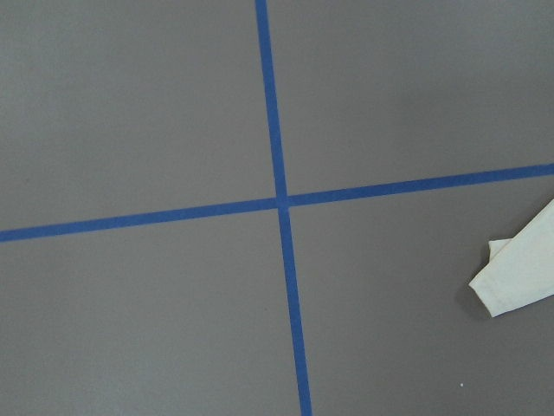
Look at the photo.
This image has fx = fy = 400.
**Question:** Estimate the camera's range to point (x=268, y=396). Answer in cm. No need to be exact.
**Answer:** About 36 centimetres.

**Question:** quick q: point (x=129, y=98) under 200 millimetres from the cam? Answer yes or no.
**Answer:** No.

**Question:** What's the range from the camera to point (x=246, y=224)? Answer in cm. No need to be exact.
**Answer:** About 36 centimetres.

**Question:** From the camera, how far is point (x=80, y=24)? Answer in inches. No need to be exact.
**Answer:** About 14 inches.

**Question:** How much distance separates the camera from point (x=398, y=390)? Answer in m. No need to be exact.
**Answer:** About 0.36 metres.

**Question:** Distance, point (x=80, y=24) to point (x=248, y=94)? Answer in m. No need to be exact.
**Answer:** About 0.16 metres.

